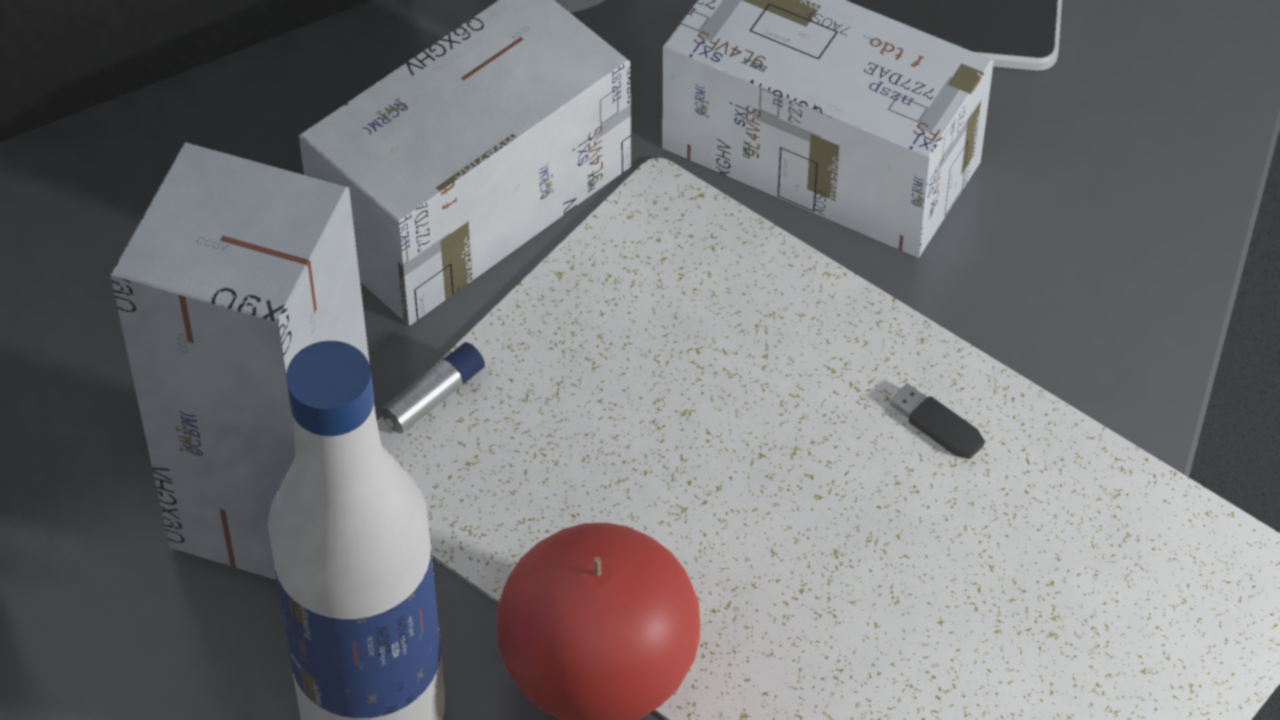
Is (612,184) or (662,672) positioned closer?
(662,672)

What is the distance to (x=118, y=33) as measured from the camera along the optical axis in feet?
4.792

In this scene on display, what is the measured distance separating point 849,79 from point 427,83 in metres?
0.187

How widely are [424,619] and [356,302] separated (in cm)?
13.5

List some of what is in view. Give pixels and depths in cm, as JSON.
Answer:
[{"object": "battery", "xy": [432, 387], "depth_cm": 141.4}, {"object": "USB stick", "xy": [938, 422], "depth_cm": 141.0}]

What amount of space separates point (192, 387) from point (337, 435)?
13.4 centimetres

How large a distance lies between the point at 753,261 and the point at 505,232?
11.3 centimetres

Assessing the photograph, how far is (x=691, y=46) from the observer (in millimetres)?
1454

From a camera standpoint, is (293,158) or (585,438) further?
(293,158)

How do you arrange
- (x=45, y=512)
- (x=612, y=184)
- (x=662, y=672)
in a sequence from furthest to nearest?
1. (x=612, y=184)
2. (x=45, y=512)
3. (x=662, y=672)

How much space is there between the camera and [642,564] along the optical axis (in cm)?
128.9

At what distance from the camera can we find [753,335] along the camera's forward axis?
1447mm

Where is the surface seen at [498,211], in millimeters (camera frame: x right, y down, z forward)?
(-63, -66, 1446)

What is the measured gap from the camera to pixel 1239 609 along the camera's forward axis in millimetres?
1362

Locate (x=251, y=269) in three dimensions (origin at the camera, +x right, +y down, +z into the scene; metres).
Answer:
(-0.147, -0.034, 1.228)

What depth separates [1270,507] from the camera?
2349 mm

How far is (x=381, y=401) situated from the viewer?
4.687ft

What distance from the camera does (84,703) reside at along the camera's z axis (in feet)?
4.393
